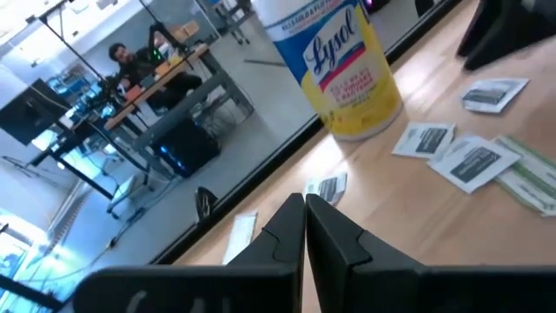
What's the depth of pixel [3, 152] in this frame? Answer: 351.9 cm
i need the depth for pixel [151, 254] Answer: 230.9 cm
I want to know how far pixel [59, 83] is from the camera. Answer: 289.0 cm
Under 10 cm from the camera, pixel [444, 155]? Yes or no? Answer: no
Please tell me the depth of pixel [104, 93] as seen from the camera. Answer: 282.8 cm
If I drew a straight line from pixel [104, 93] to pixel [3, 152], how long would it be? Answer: 193.4 cm
